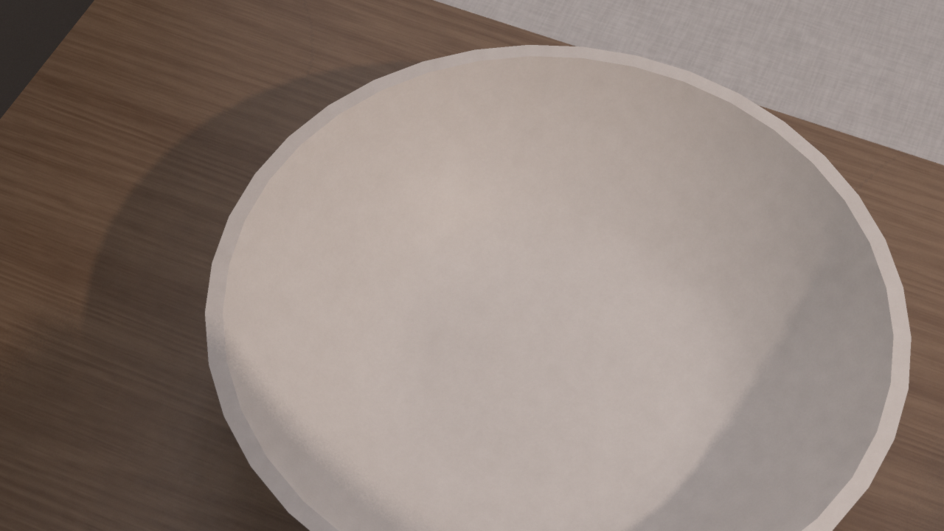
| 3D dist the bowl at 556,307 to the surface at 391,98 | 2.0 inches |
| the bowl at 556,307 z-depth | 12.8 inches |
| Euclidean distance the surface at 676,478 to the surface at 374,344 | 2.4 inches |
